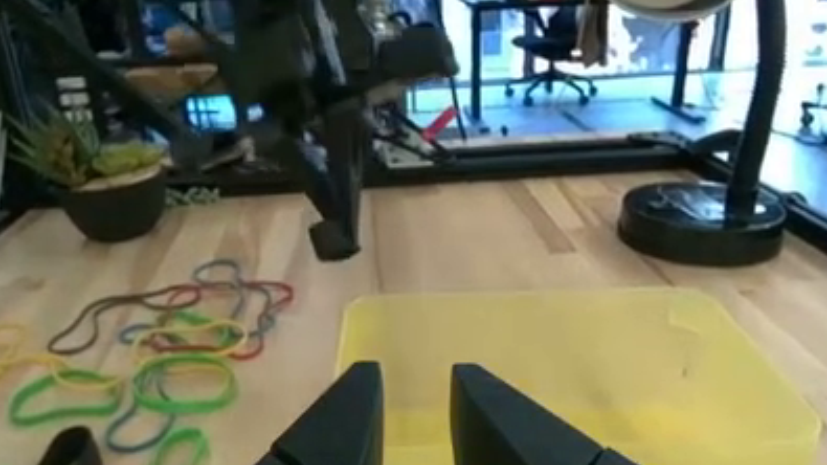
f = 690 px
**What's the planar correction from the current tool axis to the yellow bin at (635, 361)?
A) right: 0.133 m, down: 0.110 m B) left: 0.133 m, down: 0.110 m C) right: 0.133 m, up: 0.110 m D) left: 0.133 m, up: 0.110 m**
A

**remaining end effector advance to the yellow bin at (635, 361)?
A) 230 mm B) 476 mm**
A

